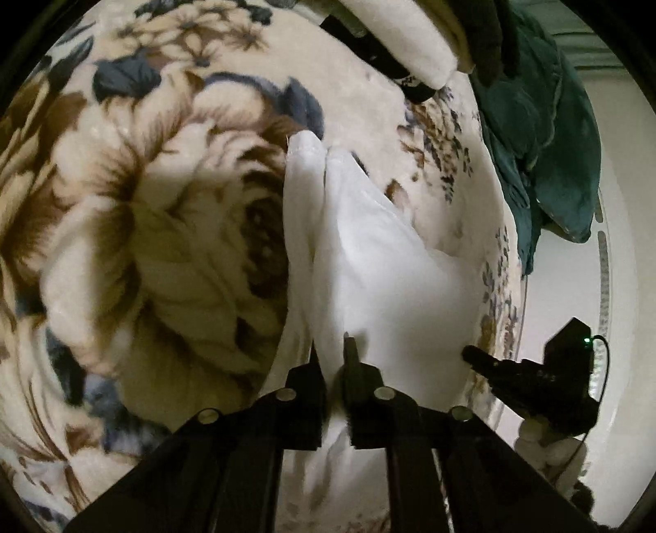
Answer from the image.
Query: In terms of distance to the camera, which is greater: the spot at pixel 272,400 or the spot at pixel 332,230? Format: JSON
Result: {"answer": "spot at pixel 332,230"}
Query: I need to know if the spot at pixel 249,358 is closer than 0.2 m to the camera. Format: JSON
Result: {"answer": true}
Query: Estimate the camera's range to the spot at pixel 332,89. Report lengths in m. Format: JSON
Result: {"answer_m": 0.156}
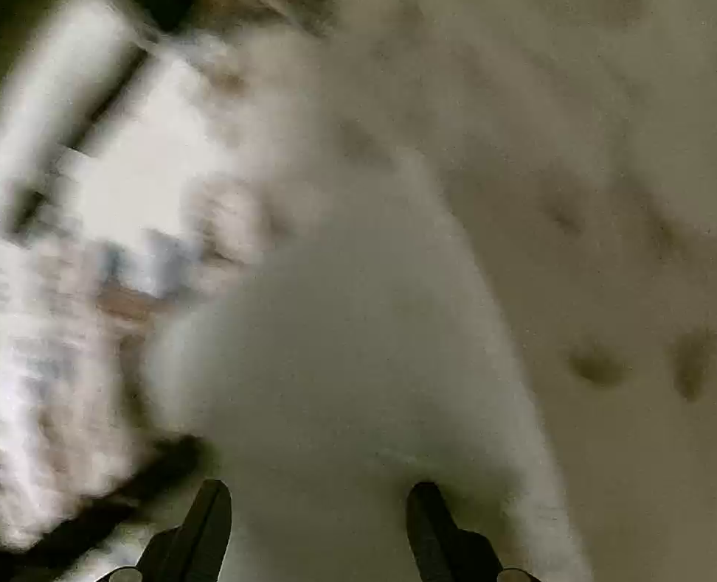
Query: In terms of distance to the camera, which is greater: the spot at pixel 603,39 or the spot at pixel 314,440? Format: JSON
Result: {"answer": "spot at pixel 314,440"}
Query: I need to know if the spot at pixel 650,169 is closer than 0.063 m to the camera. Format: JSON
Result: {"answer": false}
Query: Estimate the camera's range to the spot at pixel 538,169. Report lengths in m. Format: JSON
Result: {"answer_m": 0.133}
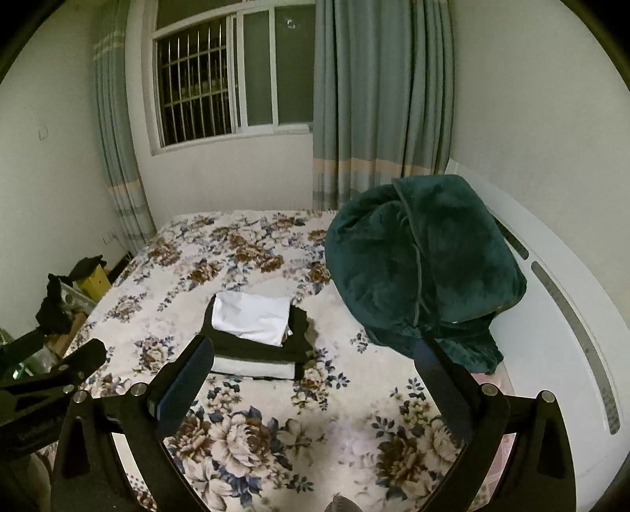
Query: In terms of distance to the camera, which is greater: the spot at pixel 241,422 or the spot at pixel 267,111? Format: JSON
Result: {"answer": "spot at pixel 267,111"}
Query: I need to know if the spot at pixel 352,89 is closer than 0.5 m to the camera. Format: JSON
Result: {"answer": false}
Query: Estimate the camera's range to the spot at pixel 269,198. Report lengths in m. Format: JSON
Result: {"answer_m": 1.786}
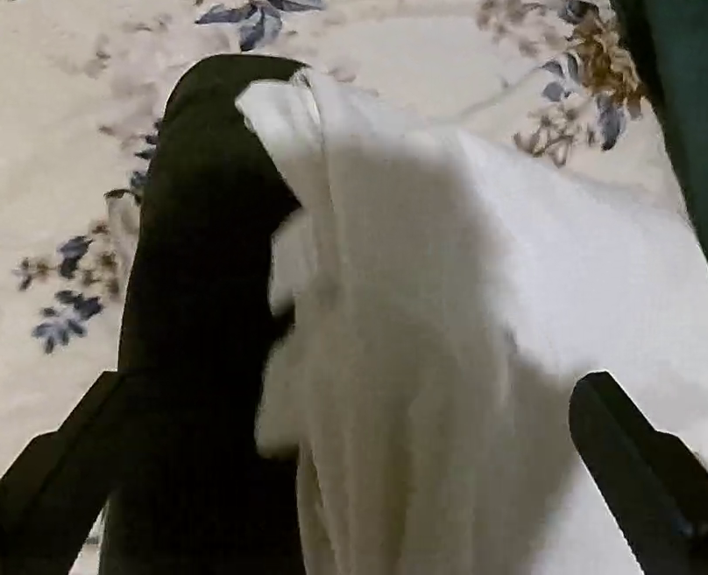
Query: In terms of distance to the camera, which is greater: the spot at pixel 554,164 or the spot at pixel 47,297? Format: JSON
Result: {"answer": "spot at pixel 554,164"}
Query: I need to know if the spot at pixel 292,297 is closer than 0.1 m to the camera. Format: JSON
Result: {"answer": false}
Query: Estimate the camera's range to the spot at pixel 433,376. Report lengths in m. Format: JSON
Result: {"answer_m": 0.144}
